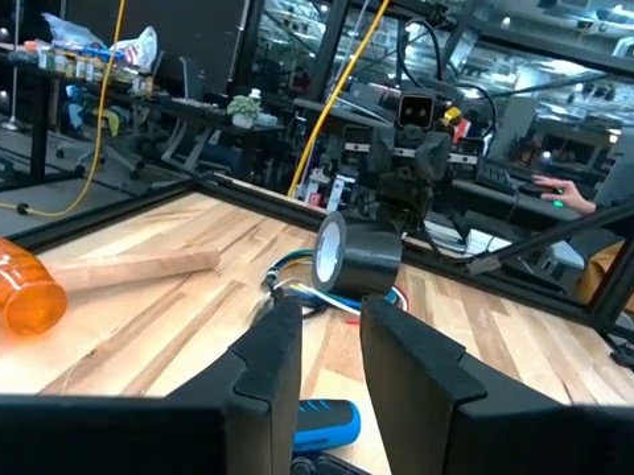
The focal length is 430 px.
Input: Please tell me the depth of the spot at pixel column 251, row 158 as seen from the camera.
Options: 233 centimeters | 157 centimeters
Output: 233 centimeters
Input: When you look at this picture and think about how far things are from the camera, which would you say is nearer, the spot at pixel column 318, row 289 or the spot at pixel column 213, row 65?
Options: the spot at pixel column 213, row 65 | the spot at pixel column 318, row 289
Output: the spot at pixel column 318, row 289
Input: So how far away from us is the spot at pixel column 506, row 319 in this picture?
Options: 65 centimeters | 40 centimeters
Output: 65 centimeters
Input: Which has the larger distance to the camera, the spot at pixel column 348, row 429 or the spot at pixel column 322, row 309?
Options: the spot at pixel column 322, row 309 | the spot at pixel column 348, row 429
Output: the spot at pixel column 322, row 309
Input: Less than 70 centimeters from the camera: is that where the spot at pixel column 64, row 236 is?
Options: Yes | No
Output: Yes
Input: How far does the spot at pixel column 348, row 429 sit from the spot at pixel column 213, row 65?
Options: 349 centimeters | 161 centimeters | 756 centimeters
Output: 349 centimeters
